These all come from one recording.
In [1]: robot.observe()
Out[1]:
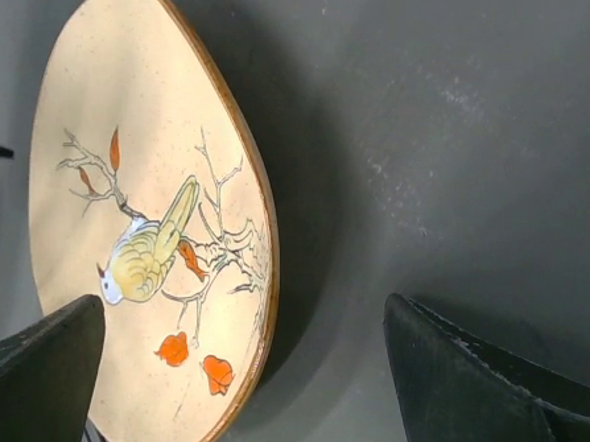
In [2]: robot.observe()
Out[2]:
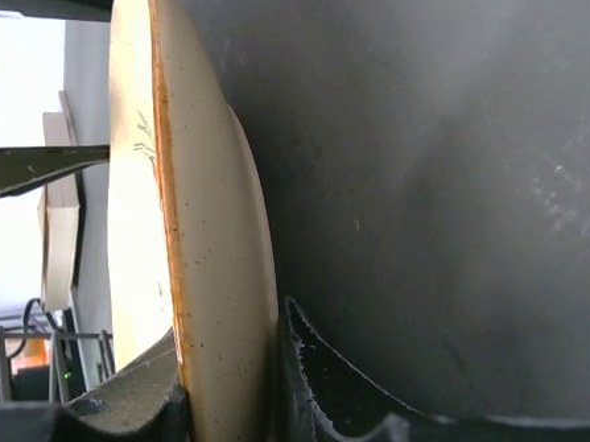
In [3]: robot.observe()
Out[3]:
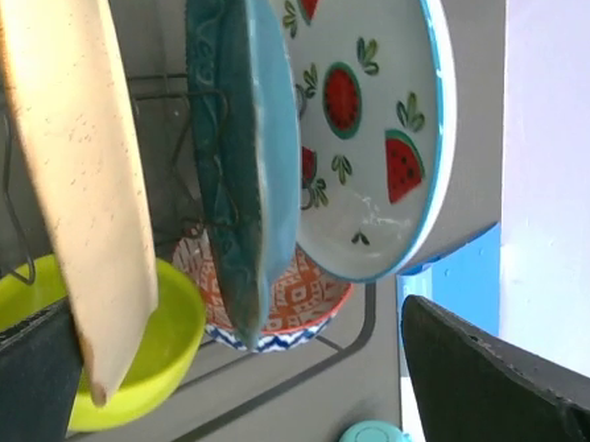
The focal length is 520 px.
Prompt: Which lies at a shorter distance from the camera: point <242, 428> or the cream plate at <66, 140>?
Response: the cream plate at <66, 140>

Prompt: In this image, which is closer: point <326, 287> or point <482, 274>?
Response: point <326, 287>

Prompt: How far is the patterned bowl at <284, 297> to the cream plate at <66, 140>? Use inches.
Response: roughly 9.8 inches

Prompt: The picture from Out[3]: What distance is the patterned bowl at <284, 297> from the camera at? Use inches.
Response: roughly 13.9 inches

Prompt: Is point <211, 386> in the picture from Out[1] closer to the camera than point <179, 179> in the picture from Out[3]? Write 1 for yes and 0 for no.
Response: 1

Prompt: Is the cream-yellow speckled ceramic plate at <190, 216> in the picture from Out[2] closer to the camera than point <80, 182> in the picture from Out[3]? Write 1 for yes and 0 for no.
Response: 1

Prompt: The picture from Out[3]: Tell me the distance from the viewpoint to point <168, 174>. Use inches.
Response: roughly 14.1 inches

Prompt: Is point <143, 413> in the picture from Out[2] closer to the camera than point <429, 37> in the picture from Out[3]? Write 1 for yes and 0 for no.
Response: 1

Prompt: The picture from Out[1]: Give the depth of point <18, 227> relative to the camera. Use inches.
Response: roughly 15.2 inches

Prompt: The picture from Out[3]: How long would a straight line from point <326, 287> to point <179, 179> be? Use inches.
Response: roughly 5.0 inches

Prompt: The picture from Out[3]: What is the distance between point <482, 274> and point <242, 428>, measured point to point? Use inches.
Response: roughly 16.3 inches

